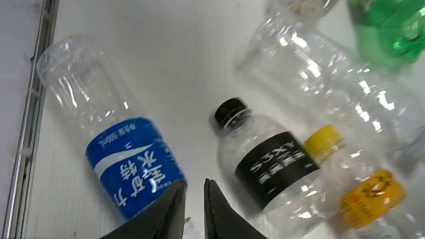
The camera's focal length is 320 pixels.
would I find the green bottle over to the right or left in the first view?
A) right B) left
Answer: A
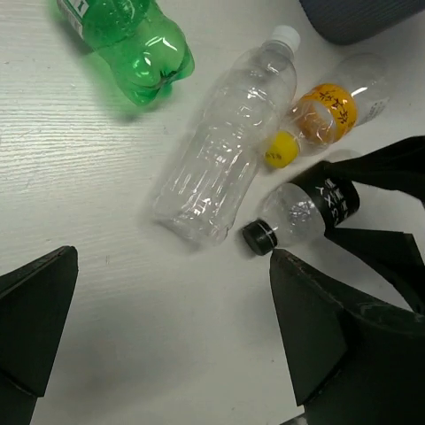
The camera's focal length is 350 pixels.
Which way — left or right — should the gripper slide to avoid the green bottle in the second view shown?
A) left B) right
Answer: B
